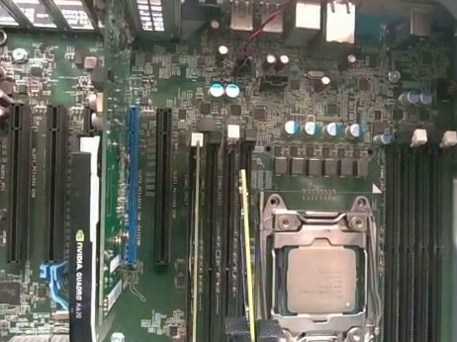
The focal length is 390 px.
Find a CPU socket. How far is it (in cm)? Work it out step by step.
Pixel: (319, 290)
Edge pixels: (260, 274), (378, 277)
Size in pixels = √((378 - 260)² + (277 - 274)²) = 118 px
Real size ≈ 7.5 cm
Depth = focal length × real size / size in pixels = 390 × 7.5 / 118 = 24.8 cm
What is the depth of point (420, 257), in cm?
24.9
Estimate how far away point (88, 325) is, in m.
0.162
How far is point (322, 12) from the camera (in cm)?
21.9
